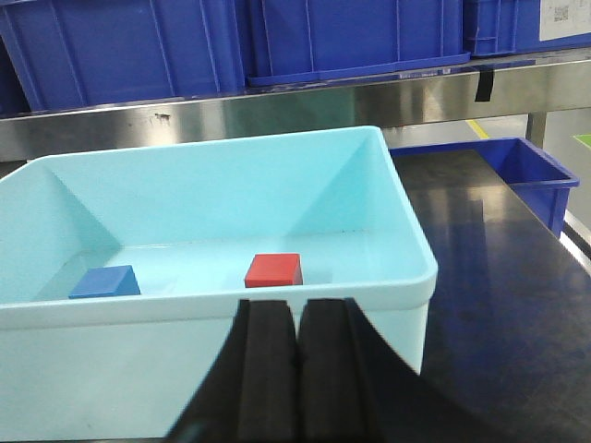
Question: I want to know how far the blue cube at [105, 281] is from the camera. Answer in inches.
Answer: 13.3 inches

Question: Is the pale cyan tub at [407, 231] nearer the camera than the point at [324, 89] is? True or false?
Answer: True

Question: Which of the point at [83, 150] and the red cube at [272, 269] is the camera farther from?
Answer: The point at [83, 150]

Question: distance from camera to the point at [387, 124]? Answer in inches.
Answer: 23.1 inches

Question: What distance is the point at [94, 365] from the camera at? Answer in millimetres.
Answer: 226 millimetres

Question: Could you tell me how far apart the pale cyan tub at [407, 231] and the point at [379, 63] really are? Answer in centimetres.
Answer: 49.1 centimetres

